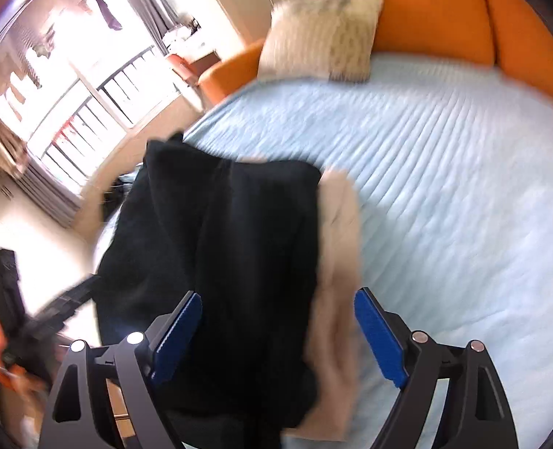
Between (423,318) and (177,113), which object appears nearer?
(423,318)

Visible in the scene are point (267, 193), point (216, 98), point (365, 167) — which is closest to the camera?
point (267, 193)

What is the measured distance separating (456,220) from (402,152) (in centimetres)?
13.9

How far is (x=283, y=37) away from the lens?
1.565 ft

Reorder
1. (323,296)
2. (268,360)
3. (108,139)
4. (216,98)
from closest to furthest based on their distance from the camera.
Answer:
(268,360), (323,296), (216,98), (108,139)

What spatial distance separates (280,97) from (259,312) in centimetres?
57.7

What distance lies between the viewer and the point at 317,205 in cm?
19.4

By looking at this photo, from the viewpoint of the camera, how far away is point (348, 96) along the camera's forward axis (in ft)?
1.433

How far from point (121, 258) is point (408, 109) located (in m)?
0.519

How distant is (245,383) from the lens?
129 millimetres

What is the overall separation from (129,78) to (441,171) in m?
2.597

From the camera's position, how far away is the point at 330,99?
454mm

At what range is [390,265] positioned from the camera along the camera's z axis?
0.732ft

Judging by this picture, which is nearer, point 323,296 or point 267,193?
point 323,296

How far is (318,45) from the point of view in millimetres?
424

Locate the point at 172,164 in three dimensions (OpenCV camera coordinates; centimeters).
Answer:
(-11.4, -6.7, 22.3)

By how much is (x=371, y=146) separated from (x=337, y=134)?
7.5 centimetres

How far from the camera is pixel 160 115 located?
1845 millimetres

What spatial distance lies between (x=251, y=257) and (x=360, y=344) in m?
0.143

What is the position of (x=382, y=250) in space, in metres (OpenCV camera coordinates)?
(0.121, 0.030, 0.236)

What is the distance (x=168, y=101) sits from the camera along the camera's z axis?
1.859 metres

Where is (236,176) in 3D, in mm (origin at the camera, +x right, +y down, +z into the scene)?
(-37, -44, 204)

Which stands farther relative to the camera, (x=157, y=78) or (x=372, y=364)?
(x=157, y=78)
